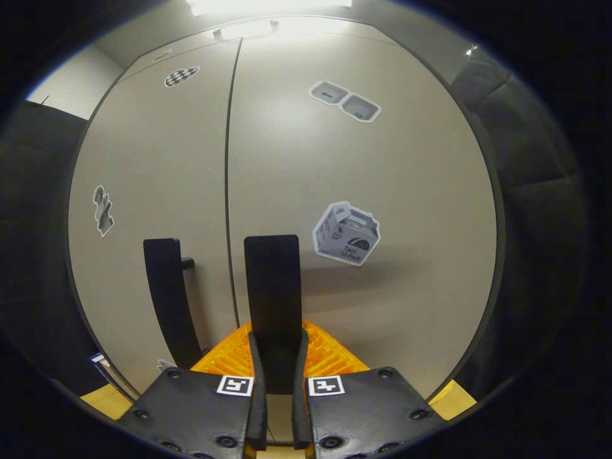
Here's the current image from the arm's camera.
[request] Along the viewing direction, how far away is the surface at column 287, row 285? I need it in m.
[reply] 0.098 metres
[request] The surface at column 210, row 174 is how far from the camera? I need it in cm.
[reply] 15.0 centimetres
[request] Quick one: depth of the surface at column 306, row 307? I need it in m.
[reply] 0.146 metres
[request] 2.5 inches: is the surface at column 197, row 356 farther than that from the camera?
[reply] yes
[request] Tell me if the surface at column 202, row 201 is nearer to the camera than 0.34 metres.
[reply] yes
